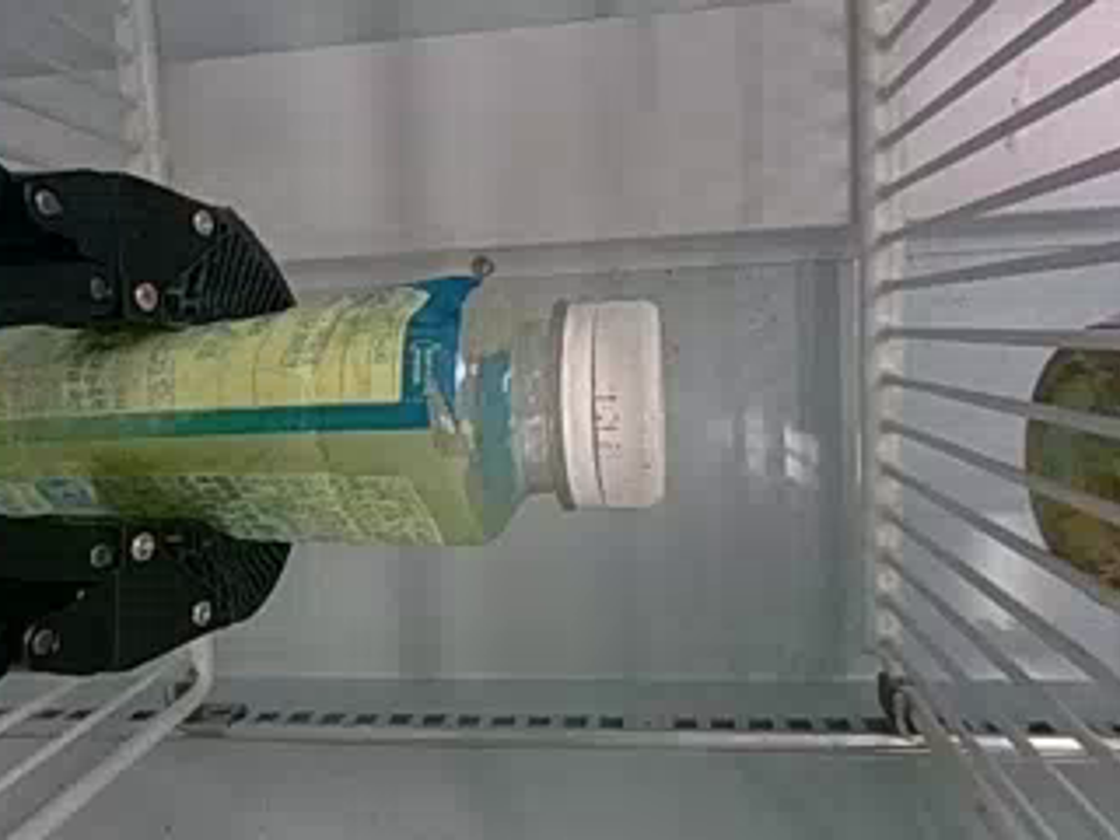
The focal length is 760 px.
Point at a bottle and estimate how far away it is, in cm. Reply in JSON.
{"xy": [362, 418], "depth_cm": 13.8}
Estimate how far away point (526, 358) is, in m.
0.145
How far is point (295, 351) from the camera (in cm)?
14.4
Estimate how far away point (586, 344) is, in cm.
14.1
